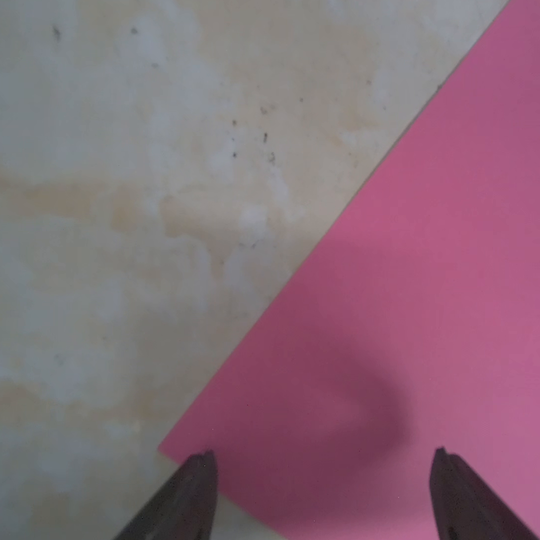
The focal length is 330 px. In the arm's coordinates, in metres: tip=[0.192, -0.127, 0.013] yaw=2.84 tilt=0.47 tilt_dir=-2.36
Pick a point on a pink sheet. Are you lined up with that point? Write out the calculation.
Pink sheet: at (512, 309)
Spot straight below the gripper: (309, 453)
Error right in the image ~ 0.069 m
Error up in the image ~ 0.037 m
Image right, in the arm's axes = (cos(yaw), sin(yaw)) = (cos(2.84), sin(2.84)) = (-0.955, 0.297)
Image up, in the arm's axes = (-sin(yaw), cos(yaw)) = (-0.297, -0.955)
Move = error right * image right + error up * image up = 0.069 * (-0.955, 0.297) + 0.037 * (-0.297, -0.955) = (-0.077, -0.015) m
Target = tip + move = (0.192, -0.127) + (-0.077, -0.015) = (0.115, -0.142) m
Distance to move = sqrt((-0.077)**2 + (-0.015)**2) = 0.078 m
Lined up (within 0.02 m)? 0.078 >= 0.02, so no
